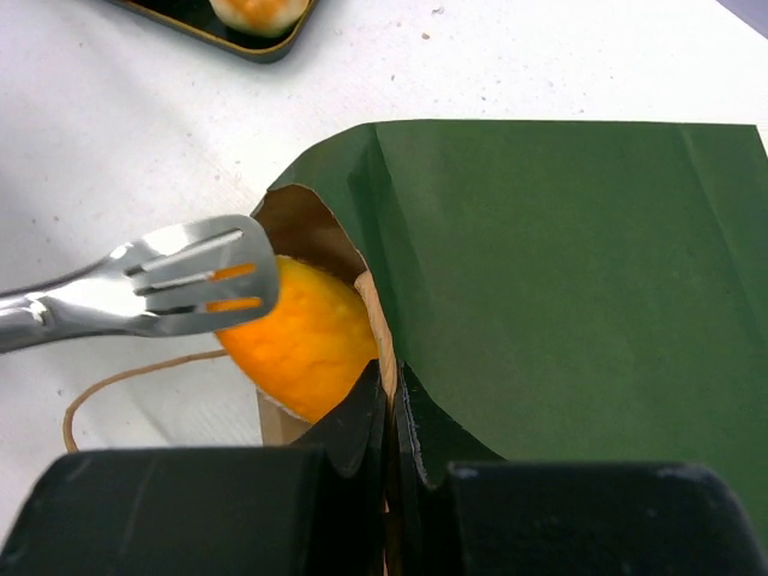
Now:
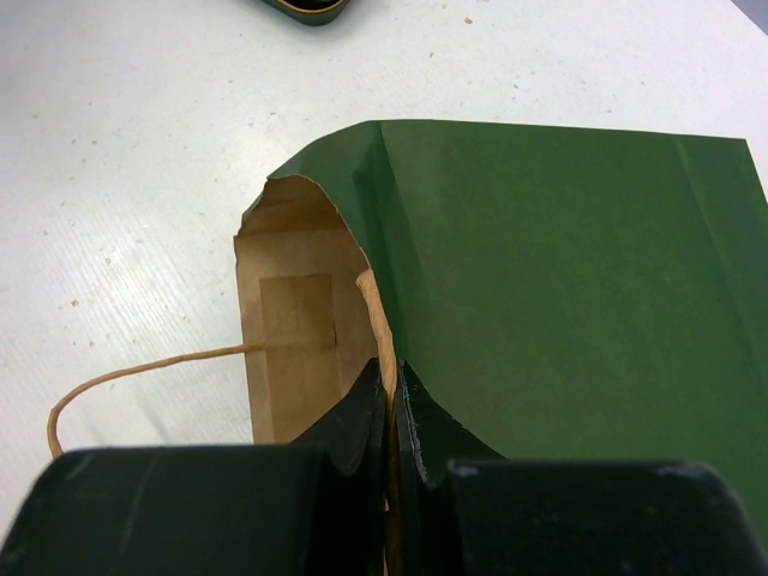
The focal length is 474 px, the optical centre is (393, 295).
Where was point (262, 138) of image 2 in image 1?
[230, 190]
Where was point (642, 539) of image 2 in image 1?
on the gripper
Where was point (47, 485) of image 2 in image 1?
on the gripper
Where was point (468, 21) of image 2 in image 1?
[425, 36]
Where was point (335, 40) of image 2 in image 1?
[292, 75]
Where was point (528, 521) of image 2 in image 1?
on the gripper
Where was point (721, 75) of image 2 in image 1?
[689, 58]
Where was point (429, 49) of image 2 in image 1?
[389, 72]
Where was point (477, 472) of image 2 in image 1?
on the gripper
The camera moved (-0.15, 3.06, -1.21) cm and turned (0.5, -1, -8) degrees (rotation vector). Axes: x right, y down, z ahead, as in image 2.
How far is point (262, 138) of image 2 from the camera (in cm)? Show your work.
Same point in image 1: (230, 190)
Lens distortion: small
Without the rotation = (230, 190) rotated by (-0.5, 1, 8) degrees = (255, 174)
Disparity in y = 174 - 138 = 36 px
Pixels from centre = 174 - 295 = -121 px
Depth = (focal length * move down - pixels from centre * move ahead) / disparity = (474 * 3.06 - (-121) * (-1.21)) / 36 = (1450.44 - 146.41) / 36 = 1304.03 / 36 = 36.2 cm
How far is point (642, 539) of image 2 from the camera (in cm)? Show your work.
Same point in image 1: it moves with the camera, so can't triangulate
Depth ≈ 3.0 cm
